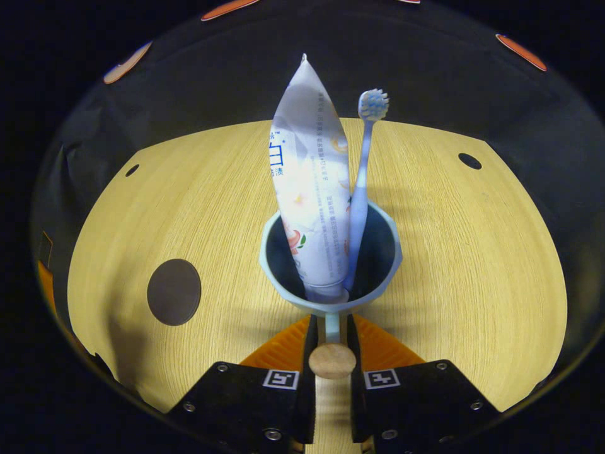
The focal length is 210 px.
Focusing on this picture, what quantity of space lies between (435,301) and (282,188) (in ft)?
0.613

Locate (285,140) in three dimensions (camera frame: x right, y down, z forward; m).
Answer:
(-0.007, -0.038, 0.072)

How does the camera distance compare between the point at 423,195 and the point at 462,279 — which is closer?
the point at 462,279

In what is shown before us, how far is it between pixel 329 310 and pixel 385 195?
197 millimetres

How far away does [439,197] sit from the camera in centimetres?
22.6

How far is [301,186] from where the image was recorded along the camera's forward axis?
0.078 meters

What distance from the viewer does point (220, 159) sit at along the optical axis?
0.325 m

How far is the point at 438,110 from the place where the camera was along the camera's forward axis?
0.271m

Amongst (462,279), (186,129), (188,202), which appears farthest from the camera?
(186,129)

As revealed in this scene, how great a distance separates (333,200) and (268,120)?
42.1cm

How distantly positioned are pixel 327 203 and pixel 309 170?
0.057 ft

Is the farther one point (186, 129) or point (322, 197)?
point (186, 129)

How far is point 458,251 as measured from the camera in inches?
7.09

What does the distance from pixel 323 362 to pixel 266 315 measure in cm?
11.0

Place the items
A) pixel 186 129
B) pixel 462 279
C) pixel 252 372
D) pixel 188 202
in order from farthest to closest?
pixel 186 129
pixel 188 202
pixel 462 279
pixel 252 372

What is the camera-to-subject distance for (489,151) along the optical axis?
28.6 centimetres

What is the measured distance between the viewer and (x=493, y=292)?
0.142 metres

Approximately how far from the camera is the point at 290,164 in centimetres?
7.5

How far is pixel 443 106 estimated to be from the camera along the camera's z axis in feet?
0.837

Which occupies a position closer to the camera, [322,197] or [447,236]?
[322,197]

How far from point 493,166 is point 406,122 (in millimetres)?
220

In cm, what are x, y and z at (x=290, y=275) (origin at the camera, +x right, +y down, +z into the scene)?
(-0.8, 3.3, 11.9)

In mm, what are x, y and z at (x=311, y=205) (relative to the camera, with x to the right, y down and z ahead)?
(4, -10, 81)
